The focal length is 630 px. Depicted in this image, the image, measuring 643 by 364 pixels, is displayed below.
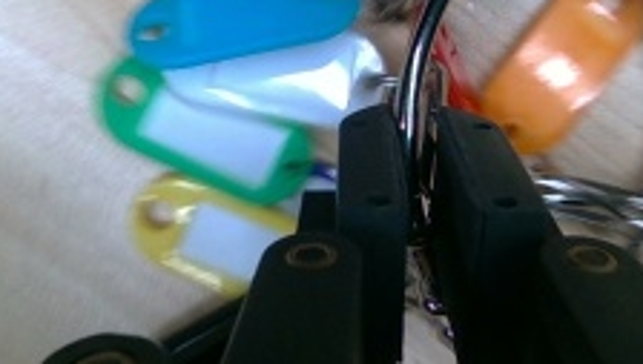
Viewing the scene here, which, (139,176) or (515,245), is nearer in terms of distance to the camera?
(515,245)

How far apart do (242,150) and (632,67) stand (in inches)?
3.71

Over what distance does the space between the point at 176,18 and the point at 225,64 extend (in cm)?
1.4

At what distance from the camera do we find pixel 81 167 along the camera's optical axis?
0.142 meters

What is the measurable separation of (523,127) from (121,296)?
0.101m

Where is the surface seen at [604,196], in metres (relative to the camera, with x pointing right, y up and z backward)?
(0.067, -0.003, -0.143)

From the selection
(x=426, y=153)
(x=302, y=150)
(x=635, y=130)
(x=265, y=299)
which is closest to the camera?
(x=265, y=299)

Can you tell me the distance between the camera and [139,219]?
145mm

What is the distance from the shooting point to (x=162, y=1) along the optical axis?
0.427 ft

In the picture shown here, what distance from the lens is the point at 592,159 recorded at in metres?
0.148

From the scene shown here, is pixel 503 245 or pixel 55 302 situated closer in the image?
pixel 503 245

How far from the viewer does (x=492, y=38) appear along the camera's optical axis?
14.0 cm

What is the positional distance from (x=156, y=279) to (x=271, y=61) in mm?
57

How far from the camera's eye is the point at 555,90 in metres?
0.141

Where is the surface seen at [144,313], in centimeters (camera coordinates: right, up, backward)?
(-4.1, -3.0, -15.0)

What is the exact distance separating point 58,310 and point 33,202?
0.026 metres

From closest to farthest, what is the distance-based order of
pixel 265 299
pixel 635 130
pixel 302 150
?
pixel 265 299
pixel 302 150
pixel 635 130

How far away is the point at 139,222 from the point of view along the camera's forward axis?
0.475 ft

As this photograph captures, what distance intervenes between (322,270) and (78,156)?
0.090m

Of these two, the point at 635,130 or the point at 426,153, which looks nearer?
the point at 426,153

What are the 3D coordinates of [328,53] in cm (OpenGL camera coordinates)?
(0.2, 2.6, -12.3)

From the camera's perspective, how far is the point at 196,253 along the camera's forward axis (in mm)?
145

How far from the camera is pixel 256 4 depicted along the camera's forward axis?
0.130 meters
